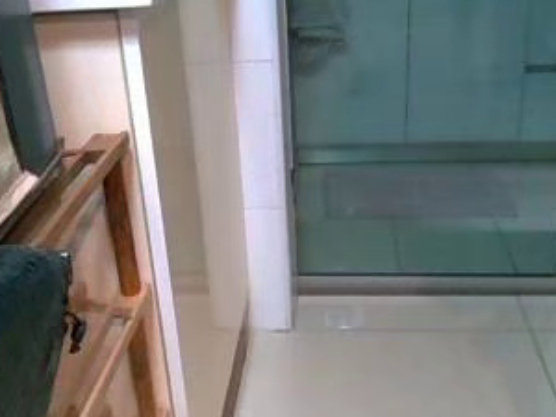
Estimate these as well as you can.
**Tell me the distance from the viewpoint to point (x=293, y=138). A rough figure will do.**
Its depth is about 1.37 m.

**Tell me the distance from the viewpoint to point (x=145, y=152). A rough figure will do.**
Its depth is about 0.76 m.

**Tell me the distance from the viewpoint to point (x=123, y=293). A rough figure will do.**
Its depth is about 0.80 m.

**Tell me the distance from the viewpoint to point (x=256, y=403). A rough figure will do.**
Its depth is about 1.16 m.

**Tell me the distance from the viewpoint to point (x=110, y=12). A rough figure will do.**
Its depth is about 0.69 m.

